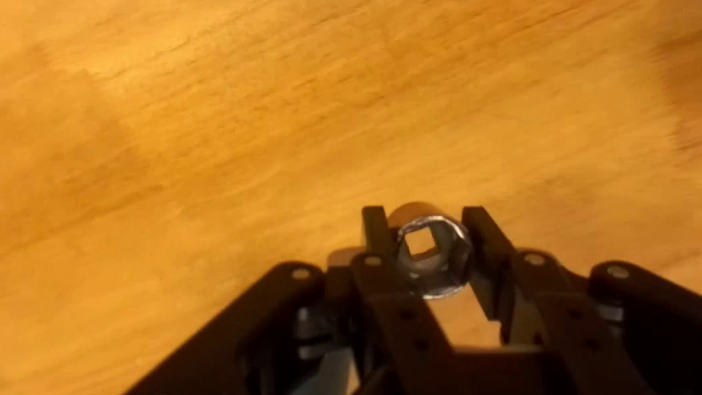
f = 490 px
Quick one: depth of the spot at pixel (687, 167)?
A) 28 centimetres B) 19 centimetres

A

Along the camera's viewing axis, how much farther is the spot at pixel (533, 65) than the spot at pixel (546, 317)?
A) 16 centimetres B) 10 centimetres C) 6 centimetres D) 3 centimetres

A

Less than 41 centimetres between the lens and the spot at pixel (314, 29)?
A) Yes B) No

A

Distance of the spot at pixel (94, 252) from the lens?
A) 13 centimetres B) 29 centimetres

B

